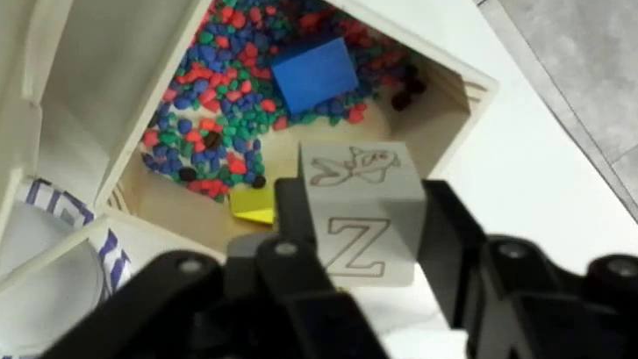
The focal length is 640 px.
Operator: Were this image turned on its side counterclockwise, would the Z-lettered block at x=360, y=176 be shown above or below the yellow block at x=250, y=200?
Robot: above
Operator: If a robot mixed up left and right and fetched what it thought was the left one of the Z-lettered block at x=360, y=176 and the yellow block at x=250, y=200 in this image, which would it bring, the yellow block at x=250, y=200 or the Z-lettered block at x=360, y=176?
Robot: the Z-lettered block
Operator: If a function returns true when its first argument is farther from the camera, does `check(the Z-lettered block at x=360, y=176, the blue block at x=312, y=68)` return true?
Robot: no
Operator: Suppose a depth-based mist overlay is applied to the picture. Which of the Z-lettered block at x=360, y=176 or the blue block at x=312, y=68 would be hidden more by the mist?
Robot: the blue block
